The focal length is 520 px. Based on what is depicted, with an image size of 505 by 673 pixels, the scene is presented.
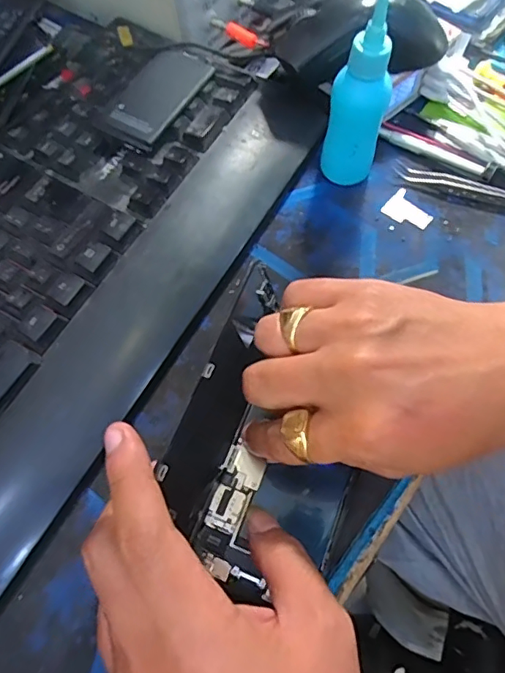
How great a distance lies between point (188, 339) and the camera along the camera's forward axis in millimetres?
316

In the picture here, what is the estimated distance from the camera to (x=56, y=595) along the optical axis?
0.851 feet

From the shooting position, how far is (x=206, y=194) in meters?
0.334

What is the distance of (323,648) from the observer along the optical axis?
19.4 centimetres

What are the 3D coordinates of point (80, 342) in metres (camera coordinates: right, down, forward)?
(-0.097, 0.004, 0.294)

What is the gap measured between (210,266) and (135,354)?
7.2 cm

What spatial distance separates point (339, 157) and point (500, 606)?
0.433 metres

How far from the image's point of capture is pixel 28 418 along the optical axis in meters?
0.277

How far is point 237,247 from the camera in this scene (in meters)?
0.334

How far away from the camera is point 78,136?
345 millimetres

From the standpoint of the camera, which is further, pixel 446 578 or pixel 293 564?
pixel 446 578

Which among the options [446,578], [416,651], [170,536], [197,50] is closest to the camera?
[170,536]

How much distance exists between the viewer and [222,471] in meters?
0.273

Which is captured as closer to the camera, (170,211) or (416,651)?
(170,211)

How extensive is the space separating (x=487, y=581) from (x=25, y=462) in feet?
1.452

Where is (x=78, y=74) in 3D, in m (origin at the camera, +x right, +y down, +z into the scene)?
(-0.125, -0.188, 0.374)

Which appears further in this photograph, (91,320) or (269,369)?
(91,320)

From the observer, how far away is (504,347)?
221 millimetres

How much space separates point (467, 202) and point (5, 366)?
31.0 centimetres

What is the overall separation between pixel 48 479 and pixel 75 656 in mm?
85

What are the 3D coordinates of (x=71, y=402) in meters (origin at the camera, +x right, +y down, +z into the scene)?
(-0.099, 0.036, 0.286)

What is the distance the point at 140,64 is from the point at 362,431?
0.307 m

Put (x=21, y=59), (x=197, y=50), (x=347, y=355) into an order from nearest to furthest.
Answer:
1. (x=347, y=355)
2. (x=21, y=59)
3. (x=197, y=50)
